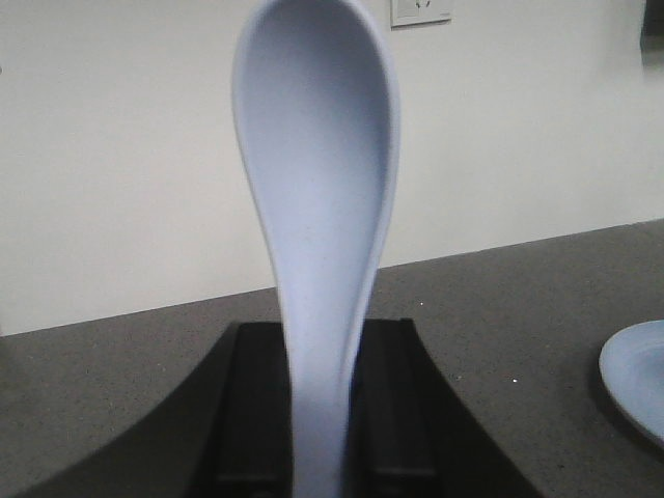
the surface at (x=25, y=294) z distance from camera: 722 mm
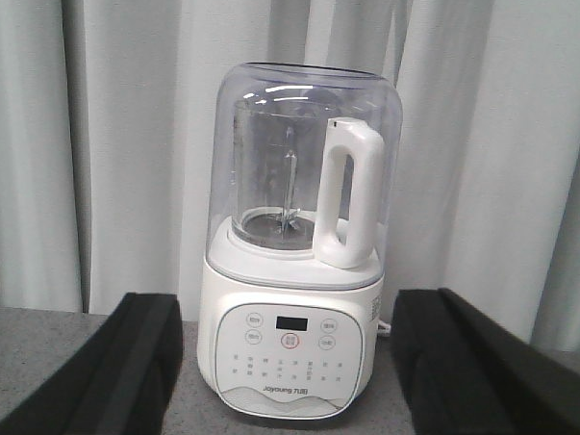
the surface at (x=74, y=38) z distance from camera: 584 mm
